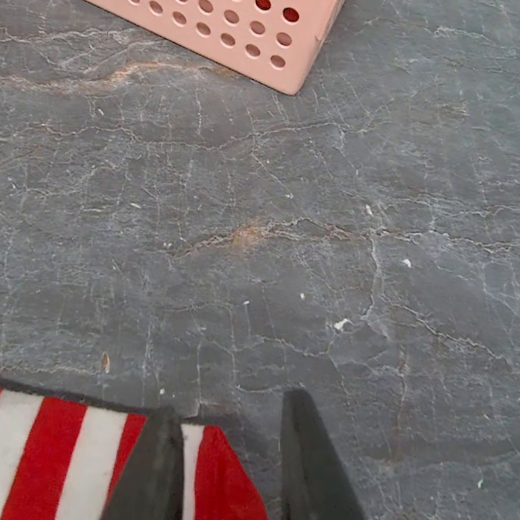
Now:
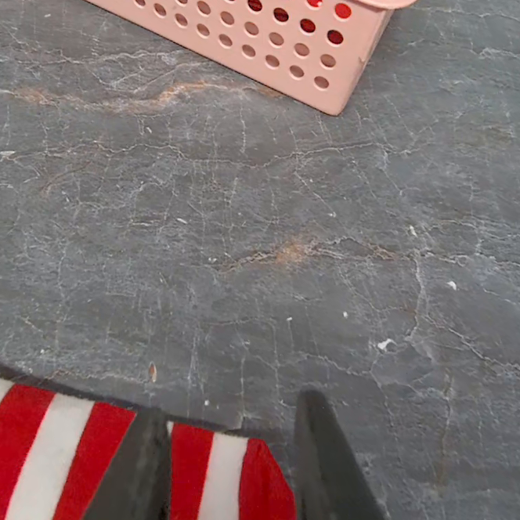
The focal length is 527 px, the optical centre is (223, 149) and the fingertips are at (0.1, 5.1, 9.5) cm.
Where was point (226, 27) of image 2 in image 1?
[180, 4]
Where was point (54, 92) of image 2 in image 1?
out of view
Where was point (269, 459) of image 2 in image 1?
[224, 445]
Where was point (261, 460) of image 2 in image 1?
[216, 447]
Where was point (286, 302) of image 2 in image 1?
[243, 286]
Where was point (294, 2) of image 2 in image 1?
out of view
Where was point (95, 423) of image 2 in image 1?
[45, 419]
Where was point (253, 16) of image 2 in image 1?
out of view
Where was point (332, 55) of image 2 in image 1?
[288, 34]
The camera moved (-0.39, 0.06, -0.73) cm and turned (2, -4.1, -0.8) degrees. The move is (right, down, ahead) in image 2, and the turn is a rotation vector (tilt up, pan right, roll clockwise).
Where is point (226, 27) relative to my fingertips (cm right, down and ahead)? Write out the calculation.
Same point in image 1: (180, 4)
Lens distortion: small
With the camera's turn undone = (180, 4) rotated by (-2, 4.1, 0.8) degrees = (220, 24)
Disparity in x = 220 - 226 = -6 px, too small to triangulate
Depth by eye ~ 29.9 cm
Right of the camera ~ 0.2 cm
Down from the camera ~ -6.5 cm
From the fingertips = (right, down, depth) - fingertips = (0.2, -6.5, 29.9) - (0.1, 5.1, 9.5) = (0.1, -11.6, 20.4) cm
If I closed now, would that point be between the fingertips? no
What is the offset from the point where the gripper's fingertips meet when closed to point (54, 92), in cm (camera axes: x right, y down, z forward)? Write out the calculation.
Same point in image 1: out of view, so can't triangulate
Depth by eye ~ 30.4 cm
Right of the camera ~ -9.8 cm
Down from the camera ~ -3.1 cm
From the fingertips = (right, down, depth) - fingertips = (-9.8, -3.1, 30.4) - (0.1, 5.1, 9.5) = (-9.9, -8.2, 20.9) cm
If I closed now, would that point be between the fingertips? no
